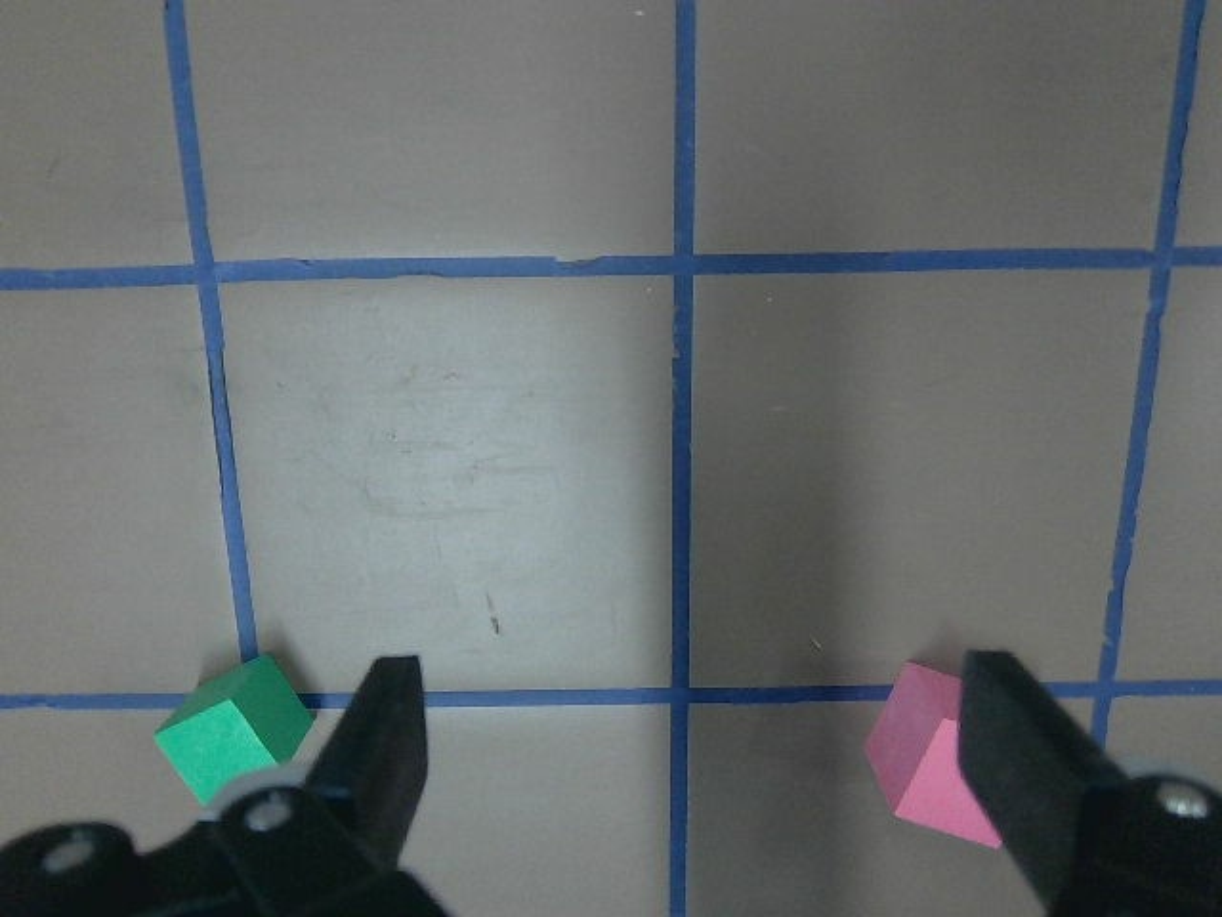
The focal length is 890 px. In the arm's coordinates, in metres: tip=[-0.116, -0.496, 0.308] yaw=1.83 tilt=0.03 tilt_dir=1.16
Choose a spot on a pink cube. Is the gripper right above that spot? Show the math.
Pink cube: pixel (913, 740)
Spot straight below the gripper: (650, 399)
Error right in the picture ≈ 0.131 m
Error up in the picture ≈ -0.173 m
Picture right, in the arm's axes = (cos(yaw), sin(yaw)) = (cos(1.83), sin(1.83)) = (-0.256, 0.967)
Picture up, in the arm's axes = (-sin(yaw), cos(yaw)) = (-0.967, -0.256)
Move = error right * picture right + error up * picture up = 0.131 * (-0.256, 0.967) + (-0.173) * (-0.967, -0.256) = (0.134, 0.171) m
New position = tip + move = (-0.116, -0.496) + (0.134, 0.171) = (0.018, -0.325) m
Length of the move = sqrt(0.134^2 + 0.171^2) = 0.217 m
Lined up (within 0.02 m)? 0.217 >= 0.02, so no
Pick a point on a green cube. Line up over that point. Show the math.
Green cube: pixel (243, 721)
Spot straight below the gripper: (650, 399)
Error right in the picture ≈ -0.210 m
Error up in the picture ≈ -0.153 m
Picture right, in the arm's axes = (cos(yaw), sin(yaw)) = (cos(1.83), sin(1.83)) = (-0.256, 0.967)
Picture up, in the arm's axes = (-sin(yaw), cos(yaw)) = (-0.967, -0.256)
Move = error right * picture right + error up * picture up = -0.210 * (-0.256, 0.967) + (-0.153) * (-0.967, -0.256) = (0.202, -0.164) m
New position = tip + move = (-0.116, -0.496) + (0.202, -0.164) = (0.086, -0.660) m
Length of the move = sqrt(0.202^2 + (-0.164)^2) = 0.260 m
Lined up before moving (within 0.02 m)? 0.260 >= 0.02, so no
